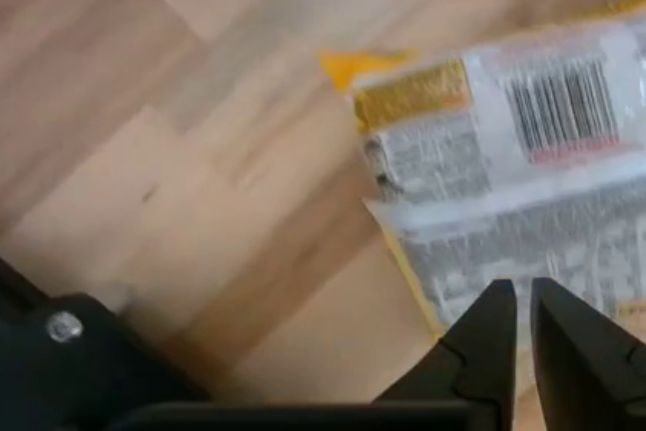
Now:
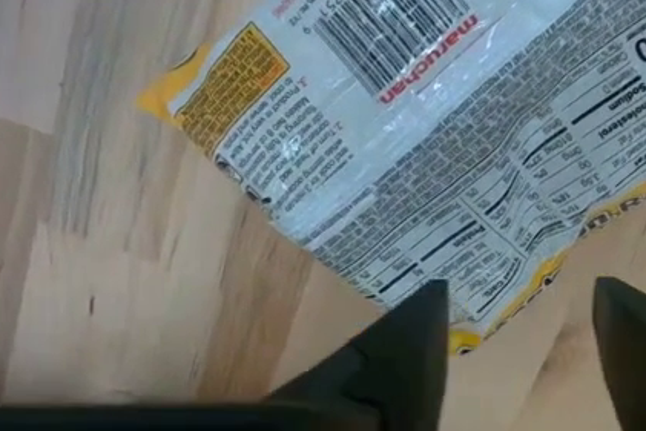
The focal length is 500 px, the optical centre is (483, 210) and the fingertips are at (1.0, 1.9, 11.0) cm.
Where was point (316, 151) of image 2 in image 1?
[463, 172]
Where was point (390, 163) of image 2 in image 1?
[514, 206]
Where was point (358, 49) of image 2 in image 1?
[528, 118]
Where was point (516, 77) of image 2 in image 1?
[632, 189]
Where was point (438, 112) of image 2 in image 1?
[566, 188]
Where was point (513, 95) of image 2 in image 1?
[622, 201]
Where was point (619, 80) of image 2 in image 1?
out of view
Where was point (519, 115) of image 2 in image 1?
[618, 215]
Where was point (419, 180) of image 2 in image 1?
[528, 228]
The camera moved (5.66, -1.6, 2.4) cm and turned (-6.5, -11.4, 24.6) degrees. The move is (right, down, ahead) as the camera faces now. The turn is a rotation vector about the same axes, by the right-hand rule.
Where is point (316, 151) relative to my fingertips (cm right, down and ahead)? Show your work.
Match in image 1: (463, 172)
Lens distortion: small
With the camera's turn undone = (463, 172) rotated by (6.5, 11.4, -24.6) degrees = (534, 106)
Parallax in x = 534 - 316 = 218 px
Pixels from centre = 534 - 483 = 51 px
Depth = (focal length * move right - pixels from centre * move ahead) / parallax = (500 * 5.66 - 51 * 2.4) / 218 = (2830 - 122.4) / 218 = 2707.6 / 218 = 12.4 cm
Right of the camera = (x - centre x) * depth / focal length = (316 - 483) * 12.4 / 500 = -4.1 cm
Down from the camera = (y - centre y) * depth / focal length = (151 - 210) * 12.4 / 500 = -1.5 cm
From the fingertips = (right, down, depth) - fingertips = (-4.1, -1.5, 12.4) - (1.0, 1.9, 11.0) = (-5.1, -3.4, 1.4) cm
If I closed now, would that point be between the fingertips? no
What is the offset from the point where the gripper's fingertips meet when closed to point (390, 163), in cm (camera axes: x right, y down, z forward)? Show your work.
Match in image 1: (514, 206)
Lens distortion: small
With the camera's turn undone = (514, 206) rotated by (6.5, 11.4, -24.6) degrees = (597, 115)
Parallax in x = 597 - 390 = 207 px
Pixels from centre = 597 - 483 = 114 px
Depth = (focal length * move right - pixels from centre * move ahead) / parallax = (500 * 5.66 - 114 * 2.4) / 207 = (2830 - 273.6) / 207 = 2556.4 / 207 = 12.3 cm
Right of the camera = (x - centre x) * depth / focal length = (390 - 483) * 12.3 / 500 = -2.3 cm
Down from the camera = (y - centre y) * depth / focal length = (163 - 210) * 12.3 / 500 = -1.2 cm
From the fingertips = (right, down, depth) - fingertips = (-2.3, -1.2, 12.3) - (1.0, 1.9, 11.0) = (-3.3, -3.1, 1.3) cm
If I closed now, would that point be between the fingertips? no
